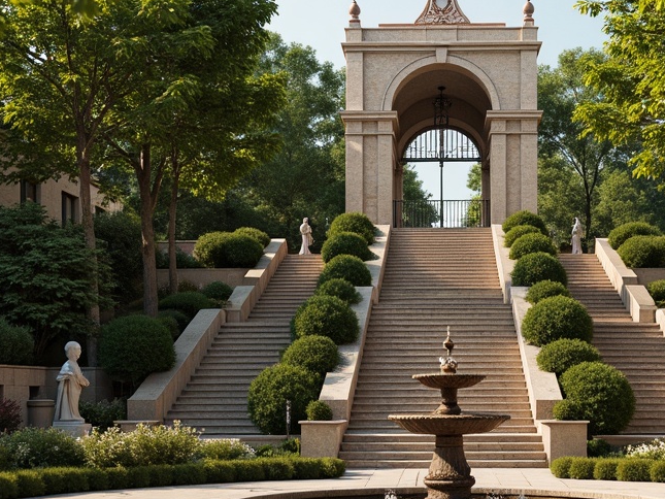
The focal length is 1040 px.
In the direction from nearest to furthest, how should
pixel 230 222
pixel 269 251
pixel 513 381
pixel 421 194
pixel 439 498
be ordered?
pixel 439 498
pixel 513 381
pixel 269 251
pixel 230 222
pixel 421 194

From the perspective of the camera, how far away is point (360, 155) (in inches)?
1631

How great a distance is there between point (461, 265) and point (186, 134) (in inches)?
391

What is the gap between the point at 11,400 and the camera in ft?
75.9

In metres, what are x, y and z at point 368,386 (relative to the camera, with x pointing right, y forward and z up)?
(0.86, 24.24, -3.20)

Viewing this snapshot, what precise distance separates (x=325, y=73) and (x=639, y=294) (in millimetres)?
36737

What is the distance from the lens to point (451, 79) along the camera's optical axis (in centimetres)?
4475

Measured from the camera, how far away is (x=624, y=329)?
89.8 ft

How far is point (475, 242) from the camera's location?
3684 cm

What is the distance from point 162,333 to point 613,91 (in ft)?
43.3

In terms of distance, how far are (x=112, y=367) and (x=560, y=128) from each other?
123 ft

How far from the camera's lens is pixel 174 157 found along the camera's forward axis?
32.6m

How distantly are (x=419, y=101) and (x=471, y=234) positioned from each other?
40.8 ft

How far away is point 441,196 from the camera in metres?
45.1

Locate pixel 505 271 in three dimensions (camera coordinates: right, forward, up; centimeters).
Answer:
(539, 3184, -69)

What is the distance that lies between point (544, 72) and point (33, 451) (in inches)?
1942

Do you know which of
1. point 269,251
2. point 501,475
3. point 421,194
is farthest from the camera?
point 421,194

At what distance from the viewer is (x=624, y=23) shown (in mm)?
25883

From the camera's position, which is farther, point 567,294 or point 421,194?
point 421,194

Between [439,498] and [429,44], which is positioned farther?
[429,44]

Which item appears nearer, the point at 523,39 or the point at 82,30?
the point at 82,30

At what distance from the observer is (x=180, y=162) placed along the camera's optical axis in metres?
34.5

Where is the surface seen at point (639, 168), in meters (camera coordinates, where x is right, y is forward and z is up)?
(8.39, 27.67, 2.22)
